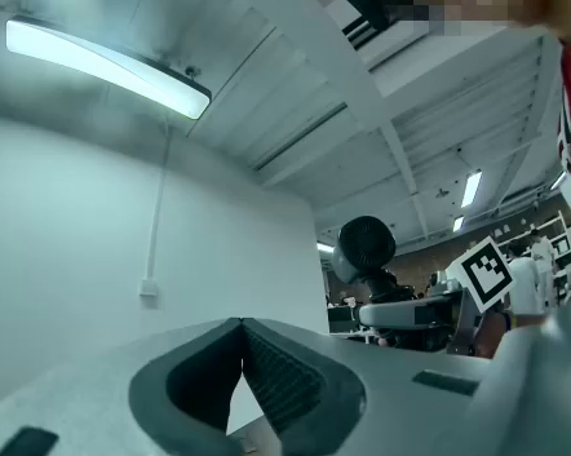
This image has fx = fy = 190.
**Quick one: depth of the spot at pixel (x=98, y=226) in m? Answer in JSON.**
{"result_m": 0.80}

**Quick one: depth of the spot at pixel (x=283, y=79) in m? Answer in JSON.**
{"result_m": 1.26}

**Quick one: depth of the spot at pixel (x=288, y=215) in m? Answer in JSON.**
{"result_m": 2.43}

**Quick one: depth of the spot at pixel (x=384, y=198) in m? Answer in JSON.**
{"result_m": 3.32}

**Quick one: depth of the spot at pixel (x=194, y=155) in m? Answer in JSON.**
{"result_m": 1.56}

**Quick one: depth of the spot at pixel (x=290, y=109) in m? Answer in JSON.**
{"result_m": 1.53}

